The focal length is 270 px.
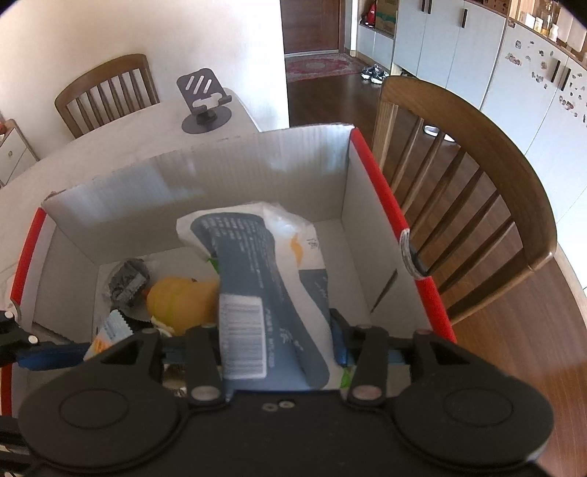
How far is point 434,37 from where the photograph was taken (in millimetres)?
1254

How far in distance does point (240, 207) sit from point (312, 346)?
69mm

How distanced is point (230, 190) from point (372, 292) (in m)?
0.14

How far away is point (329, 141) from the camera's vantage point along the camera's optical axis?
0.613 feet

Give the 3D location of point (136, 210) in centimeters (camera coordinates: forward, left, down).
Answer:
(20.8, 13.0, -3.5)

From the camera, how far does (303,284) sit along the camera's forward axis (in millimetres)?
114

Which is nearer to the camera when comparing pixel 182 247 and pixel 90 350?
pixel 90 350

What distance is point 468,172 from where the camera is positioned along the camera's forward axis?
127.3 cm

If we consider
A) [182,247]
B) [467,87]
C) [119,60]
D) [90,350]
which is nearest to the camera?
[90,350]

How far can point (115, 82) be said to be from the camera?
80.2 centimetres

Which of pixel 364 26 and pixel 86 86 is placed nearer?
pixel 86 86

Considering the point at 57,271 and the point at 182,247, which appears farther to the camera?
the point at 182,247

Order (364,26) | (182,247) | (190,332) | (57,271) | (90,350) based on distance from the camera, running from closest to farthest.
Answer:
1. (190,332)
2. (90,350)
3. (57,271)
4. (182,247)
5. (364,26)

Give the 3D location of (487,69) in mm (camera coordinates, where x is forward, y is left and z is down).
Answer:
(1010, -1182, -1077)

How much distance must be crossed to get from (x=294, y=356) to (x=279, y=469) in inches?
2.26

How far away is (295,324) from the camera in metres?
0.10

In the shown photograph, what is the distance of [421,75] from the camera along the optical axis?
1601 millimetres

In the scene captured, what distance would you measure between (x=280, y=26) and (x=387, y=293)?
3.904 feet

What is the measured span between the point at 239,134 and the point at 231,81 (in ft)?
2.95

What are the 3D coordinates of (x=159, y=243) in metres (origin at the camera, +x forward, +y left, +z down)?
(0.251, 0.127, -0.007)

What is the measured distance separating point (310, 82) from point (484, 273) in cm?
191.6

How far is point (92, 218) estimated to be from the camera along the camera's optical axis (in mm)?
200

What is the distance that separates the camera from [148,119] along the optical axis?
0.42 m
